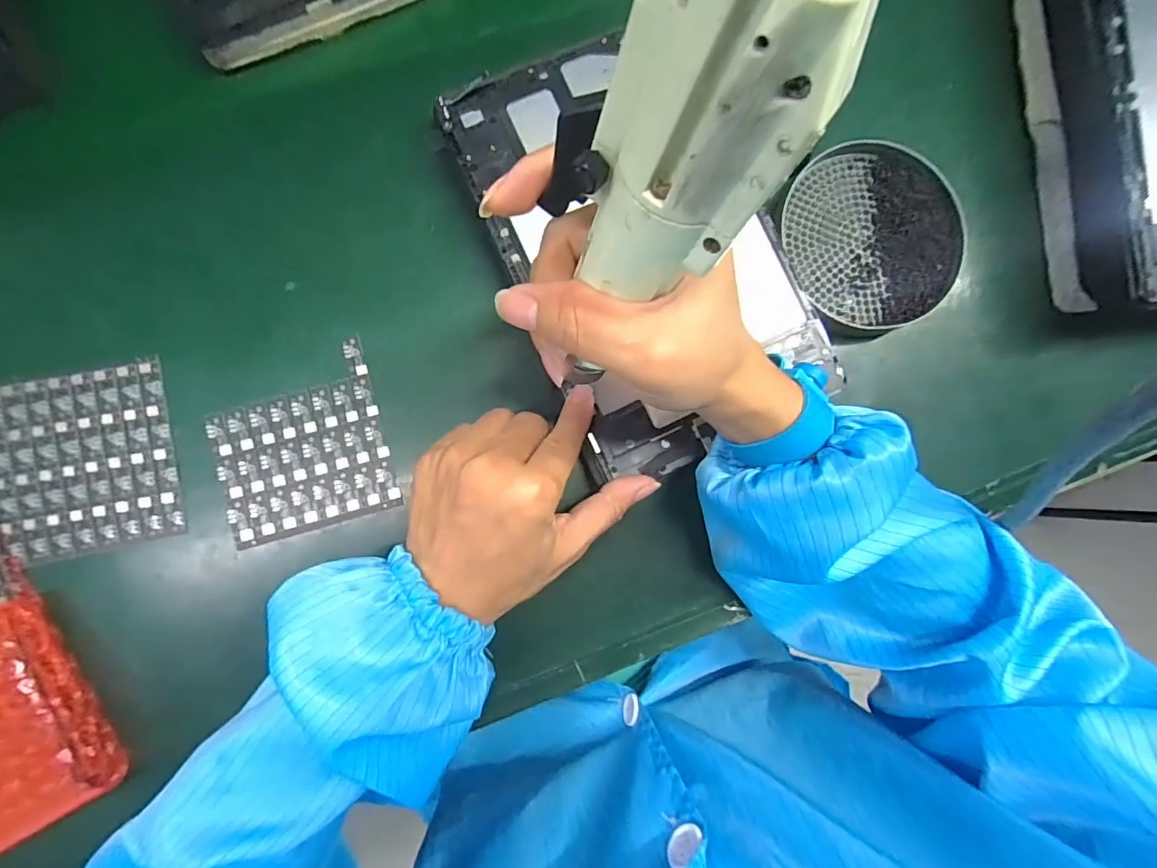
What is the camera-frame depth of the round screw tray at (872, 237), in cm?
30.5
